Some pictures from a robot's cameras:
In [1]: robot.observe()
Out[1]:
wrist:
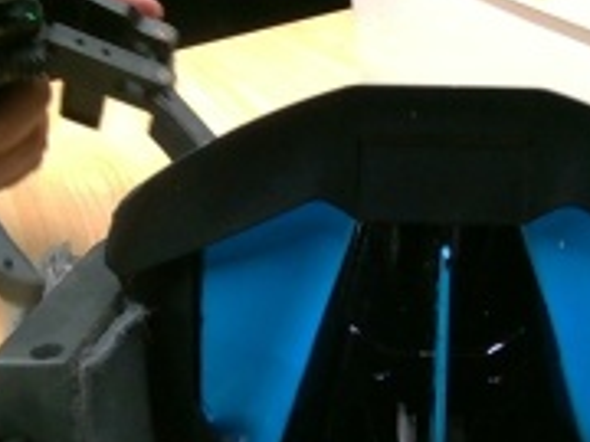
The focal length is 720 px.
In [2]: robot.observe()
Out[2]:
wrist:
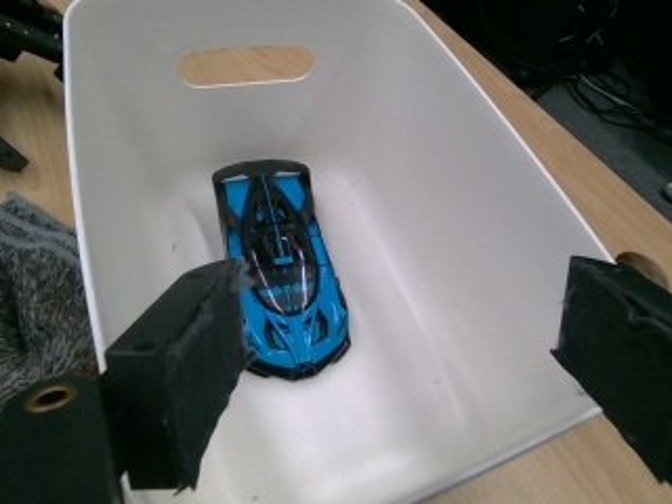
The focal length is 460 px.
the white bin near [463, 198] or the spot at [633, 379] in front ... the spot at [633, 379]
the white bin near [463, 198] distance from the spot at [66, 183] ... 280 millimeters
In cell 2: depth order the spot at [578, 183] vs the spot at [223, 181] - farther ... the spot at [578, 183]
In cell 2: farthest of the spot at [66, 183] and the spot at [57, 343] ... the spot at [66, 183]
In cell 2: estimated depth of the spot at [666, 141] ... 1677 millimeters
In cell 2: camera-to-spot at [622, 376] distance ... 74 millimeters
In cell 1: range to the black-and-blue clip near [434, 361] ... 78 millimeters
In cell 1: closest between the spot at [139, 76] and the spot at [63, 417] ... the spot at [63, 417]
